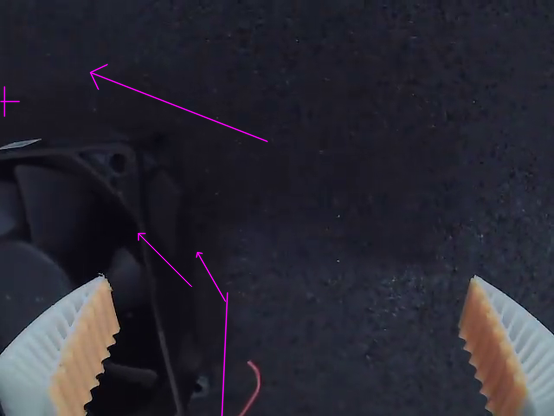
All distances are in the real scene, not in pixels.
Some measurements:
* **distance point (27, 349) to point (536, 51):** 0.163 m
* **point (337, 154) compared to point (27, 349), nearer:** Point (27, 349)
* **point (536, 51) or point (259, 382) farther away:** Point (259, 382)
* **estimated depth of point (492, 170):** 0.129 m
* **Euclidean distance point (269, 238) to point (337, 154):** 0.032 m
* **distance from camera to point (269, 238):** 0.140 m
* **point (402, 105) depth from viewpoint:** 0.126 m
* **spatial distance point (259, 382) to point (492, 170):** 0.103 m
